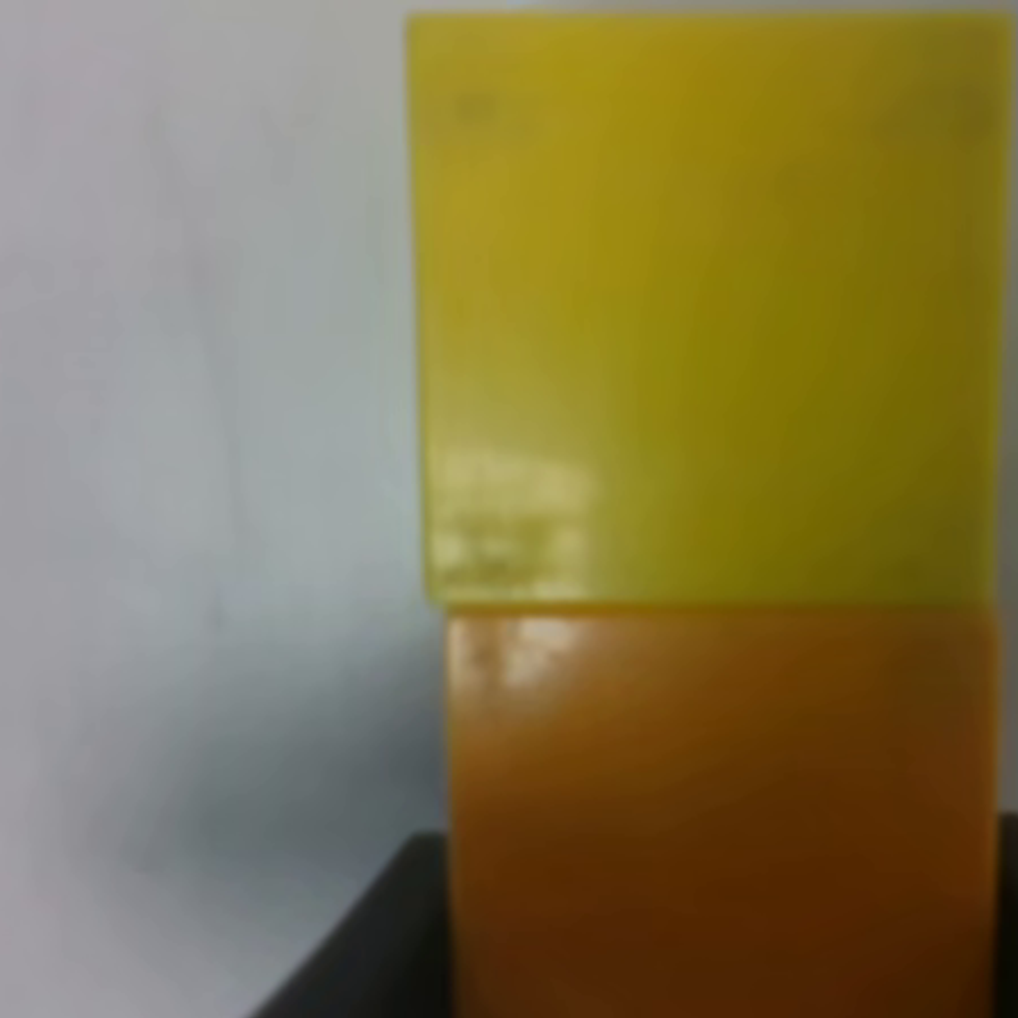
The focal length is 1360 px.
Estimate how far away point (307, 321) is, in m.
0.129
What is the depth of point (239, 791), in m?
0.136
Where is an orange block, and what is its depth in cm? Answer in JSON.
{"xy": [726, 816], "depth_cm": 10.1}
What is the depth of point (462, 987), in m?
0.103
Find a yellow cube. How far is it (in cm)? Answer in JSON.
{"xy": [710, 255], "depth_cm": 9.6}
